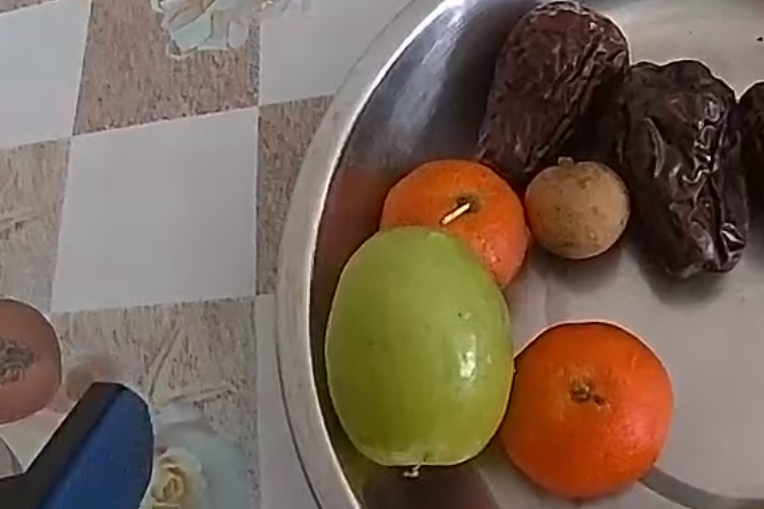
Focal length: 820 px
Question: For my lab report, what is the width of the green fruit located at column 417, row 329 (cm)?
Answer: 3.7

